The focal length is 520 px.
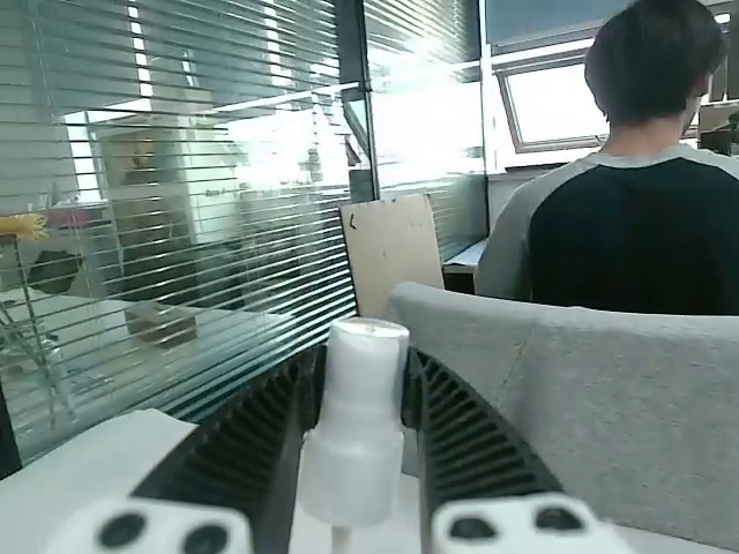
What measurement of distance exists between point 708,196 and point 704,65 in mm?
174

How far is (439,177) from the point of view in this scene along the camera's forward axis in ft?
6.889

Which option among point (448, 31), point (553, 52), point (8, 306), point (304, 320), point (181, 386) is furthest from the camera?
point (553, 52)

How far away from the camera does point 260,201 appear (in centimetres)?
111.7

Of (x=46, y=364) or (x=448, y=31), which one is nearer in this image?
(x=46, y=364)

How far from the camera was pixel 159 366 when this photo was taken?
0.878 m

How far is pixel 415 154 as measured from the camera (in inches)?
73.88

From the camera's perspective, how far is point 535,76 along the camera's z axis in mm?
2899

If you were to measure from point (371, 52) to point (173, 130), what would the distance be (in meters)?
0.856

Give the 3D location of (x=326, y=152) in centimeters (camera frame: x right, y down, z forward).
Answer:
(-14.2, -31.7, 132.5)

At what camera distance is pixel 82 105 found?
763 mm

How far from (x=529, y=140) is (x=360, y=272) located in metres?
2.023

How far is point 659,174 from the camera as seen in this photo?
726 millimetres

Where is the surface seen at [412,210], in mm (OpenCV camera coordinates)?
(101, -220, 1708)

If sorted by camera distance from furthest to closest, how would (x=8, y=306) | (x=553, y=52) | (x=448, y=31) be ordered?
1. (x=553, y=52)
2. (x=448, y=31)
3. (x=8, y=306)

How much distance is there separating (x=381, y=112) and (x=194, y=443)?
1.635 meters

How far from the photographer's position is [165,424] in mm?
729

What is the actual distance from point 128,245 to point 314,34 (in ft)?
2.497

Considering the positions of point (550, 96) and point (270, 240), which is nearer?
point (270, 240)

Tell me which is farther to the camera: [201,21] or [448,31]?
[448,31]

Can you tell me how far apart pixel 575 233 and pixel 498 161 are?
224.8 cm

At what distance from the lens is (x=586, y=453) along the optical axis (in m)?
0.462

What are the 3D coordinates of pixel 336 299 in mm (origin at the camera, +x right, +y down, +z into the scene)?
(-116, 56, 1318)
